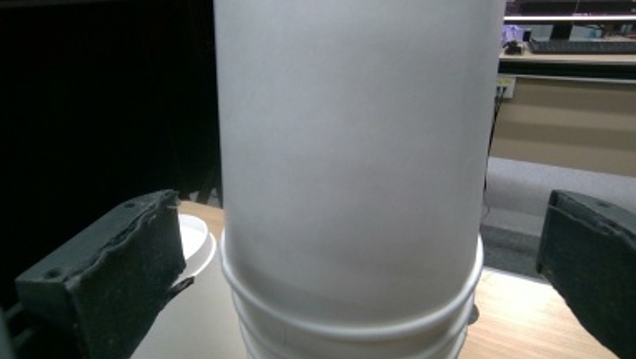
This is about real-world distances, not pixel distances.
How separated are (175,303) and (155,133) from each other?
4.321 feet

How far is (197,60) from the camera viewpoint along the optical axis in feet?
4.495

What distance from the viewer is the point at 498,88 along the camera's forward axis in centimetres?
138.3

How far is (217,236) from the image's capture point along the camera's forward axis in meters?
0.620

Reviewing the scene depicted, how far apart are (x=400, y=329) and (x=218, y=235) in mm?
572

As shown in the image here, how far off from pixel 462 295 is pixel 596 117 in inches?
61.91

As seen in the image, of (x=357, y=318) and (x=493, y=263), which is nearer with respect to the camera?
(x=357, y=318)

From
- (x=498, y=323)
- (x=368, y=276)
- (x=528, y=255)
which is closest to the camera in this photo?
(x=368, y=276)

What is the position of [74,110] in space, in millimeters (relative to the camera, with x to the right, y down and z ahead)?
(-726, -206, 1092)

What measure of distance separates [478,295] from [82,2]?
125.5cm

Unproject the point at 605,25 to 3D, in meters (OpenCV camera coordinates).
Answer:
(1.191, -0.639, 1.456)

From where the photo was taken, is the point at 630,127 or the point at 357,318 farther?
the point at 630,127

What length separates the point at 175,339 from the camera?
19.1 cm

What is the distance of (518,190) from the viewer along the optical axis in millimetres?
1913

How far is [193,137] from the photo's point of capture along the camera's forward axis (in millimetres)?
1533

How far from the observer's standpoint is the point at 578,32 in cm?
151.2

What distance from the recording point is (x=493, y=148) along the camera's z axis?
4.936 feet

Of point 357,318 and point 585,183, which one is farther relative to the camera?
point 585,183

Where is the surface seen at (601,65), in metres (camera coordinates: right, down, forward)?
(0.750, -0.301, 0.927)

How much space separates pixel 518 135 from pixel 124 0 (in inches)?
59.47

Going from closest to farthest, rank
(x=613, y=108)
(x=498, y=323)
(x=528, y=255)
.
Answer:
(x=498, y=323) → (x=613, y=108) → (x=528, y=255)

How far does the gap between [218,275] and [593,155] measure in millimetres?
1604

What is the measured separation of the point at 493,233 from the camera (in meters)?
1.601
